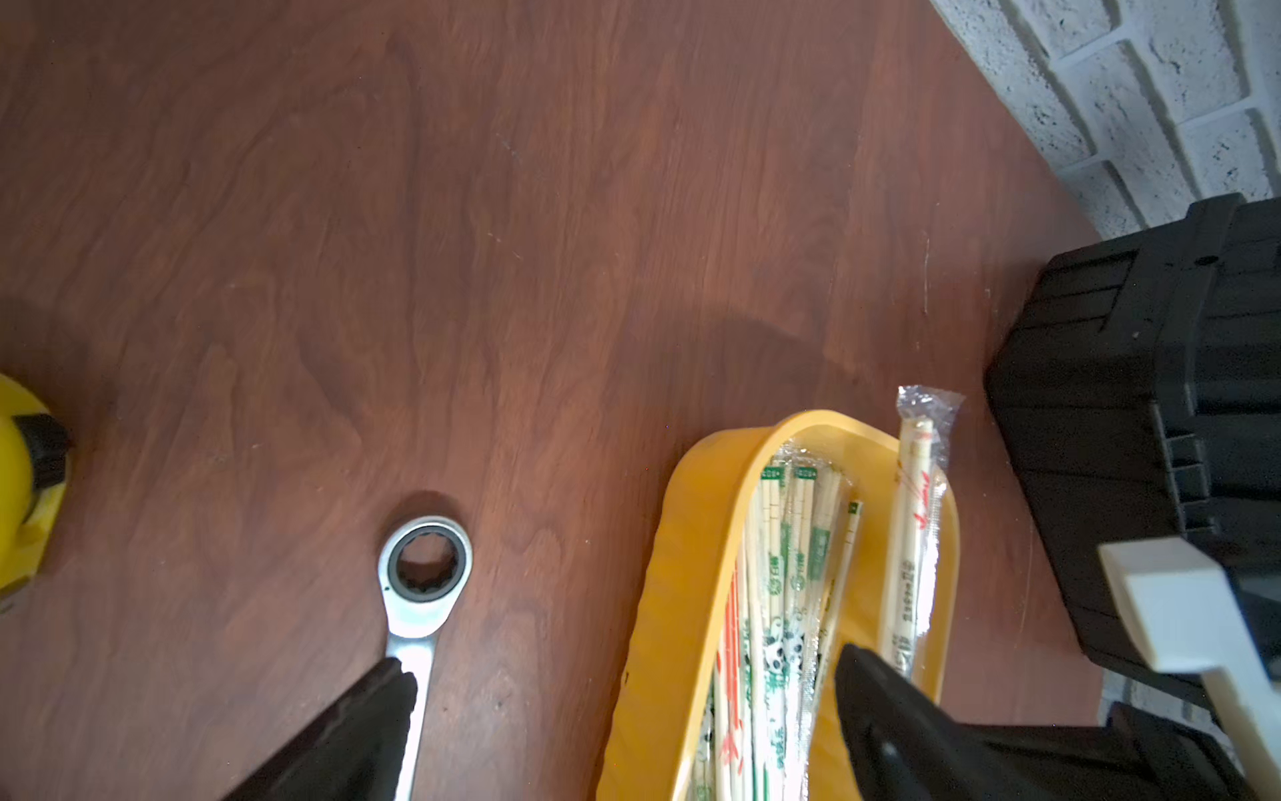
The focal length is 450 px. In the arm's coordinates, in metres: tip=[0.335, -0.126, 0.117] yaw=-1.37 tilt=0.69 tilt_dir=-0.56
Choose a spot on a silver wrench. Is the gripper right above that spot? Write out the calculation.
Silver wrench: pixel (420, 607)
Spot straight below the gripper: (508, 539)
Offset right in the image ~ -0.034 m
Offset up in the image ~ -0.015 m
Image right, in the arm's axes = (cos(yaw), sin(yaw)) = (cos(-1.37), sin(-1.37)) = (0.199, -0.980)
Image up, in the arm's axes = (-sin(yaw), cos(yaw)) = (0.980, 0.199)
Move = offset right * image right + offset up * image up = -0.034 * (0.199, -0.980) + (-0.015) * (0.980, 0.199) = (-0.021, 0.030) m
Goal = tip + move = (0.335, -0.126) + (-0.021, 0.030) = (0.314, -0.096) m
Length of the move = sqrt((-0.021)**2 + 0.030**2) = 0.037 m
Lined up (within 0.02 m)? 0.037 >= 0.02, so no
